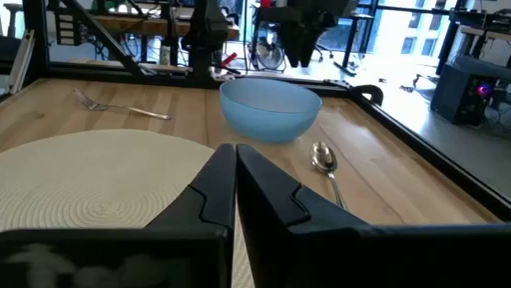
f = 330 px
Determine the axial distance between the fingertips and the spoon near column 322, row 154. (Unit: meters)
Approx. 0.319 m.
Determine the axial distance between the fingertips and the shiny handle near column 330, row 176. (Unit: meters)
Approx. 0.287 m.
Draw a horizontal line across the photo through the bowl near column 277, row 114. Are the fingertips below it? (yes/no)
Yes.
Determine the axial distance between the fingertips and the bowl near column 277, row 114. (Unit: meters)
Approx. 0.350 m.
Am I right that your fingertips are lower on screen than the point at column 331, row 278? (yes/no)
No.
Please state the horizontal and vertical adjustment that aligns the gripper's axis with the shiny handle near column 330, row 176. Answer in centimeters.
Move the gripper 15.3 cm right and 19.0 cm down.
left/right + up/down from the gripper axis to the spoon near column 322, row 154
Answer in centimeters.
To line the gripper up with the spoon near column 322, row 154 in its own frame, it should move 15.1 cm right and 17.4 cm down.
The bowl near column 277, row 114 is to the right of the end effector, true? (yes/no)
Yes.
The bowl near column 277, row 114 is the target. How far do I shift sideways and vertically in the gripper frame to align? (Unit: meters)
To center the bowl near column 277, row 114 on the tool axis, the gripper moves 0.088 m right and 0.124 m down.
